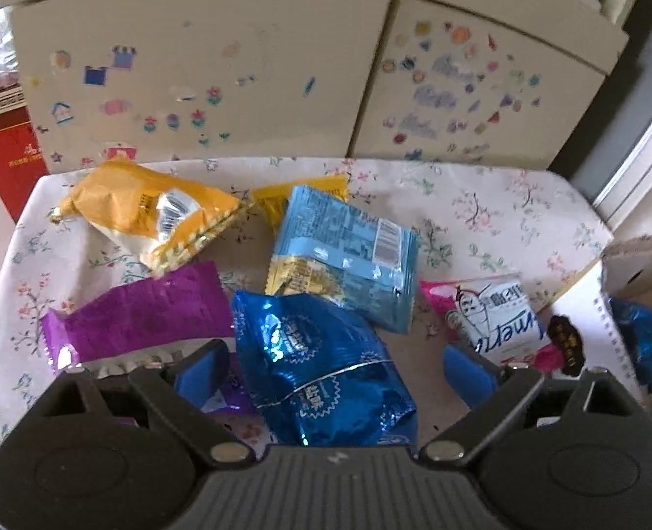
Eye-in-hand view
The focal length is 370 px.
Judging by eye, the pink-and-white packet at x=493, y=317 is 185mm from the camera.
Of the yellow bag at x=144, y=214 and the floral tablecloth at x=513, y=203, the more distant from the viewpoint is the floral tablecloth.
In this image, the depth of the purple packet at x=141, y=317 is roughly 154mm.
The camera is separated from the light blue packet at x=346, y=252 by 204mm.
Of point x=304, y=9 and the dark blue foil snack bag at x=322, y=361, the one farther from the camera is point x=304, y=9.
Given point x=166, y=209 and point x=156, y=355, the farther one from the lens is point x=166, y=209.
As for point x=81, y=326 and point x=135, y=19, the farther away is point x=135, y=19.
Relative to the camera, point x=485, y=117 sits at a depth of 297mm.
